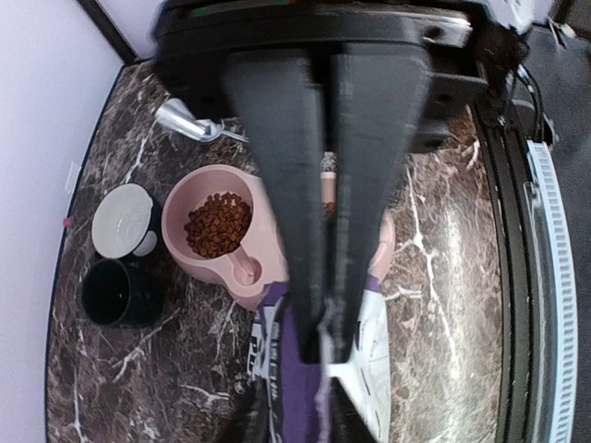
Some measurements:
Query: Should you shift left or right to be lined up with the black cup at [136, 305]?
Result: Left for the black cup at [136, 305].
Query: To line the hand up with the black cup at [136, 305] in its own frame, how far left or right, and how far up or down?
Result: Move the gripper 0.189 metres to the left and 0.145 metres down.
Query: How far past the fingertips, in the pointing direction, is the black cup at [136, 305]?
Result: About 0.214 metres.
